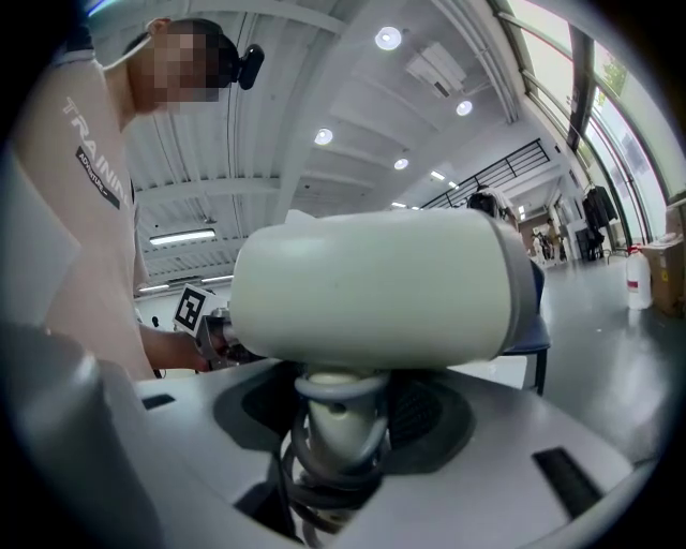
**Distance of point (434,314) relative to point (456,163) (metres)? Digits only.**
6.76

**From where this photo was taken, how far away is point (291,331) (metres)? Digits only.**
0.06

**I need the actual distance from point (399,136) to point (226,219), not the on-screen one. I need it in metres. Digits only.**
5.63

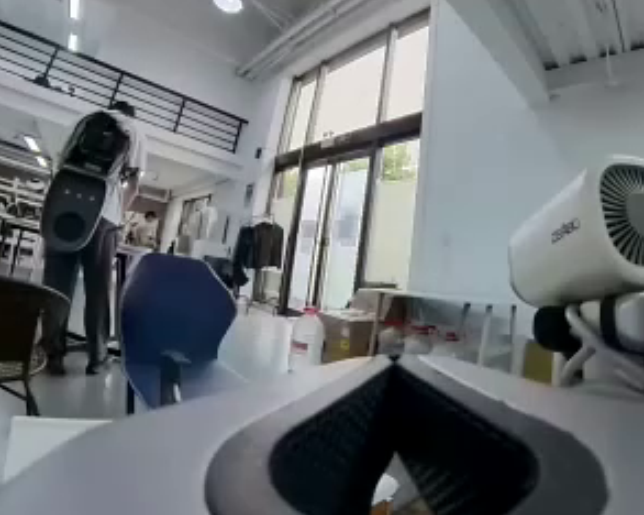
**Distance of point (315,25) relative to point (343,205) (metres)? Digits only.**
2.89

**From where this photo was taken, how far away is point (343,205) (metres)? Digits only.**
4.49

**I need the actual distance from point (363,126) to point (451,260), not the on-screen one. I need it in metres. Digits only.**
2.46

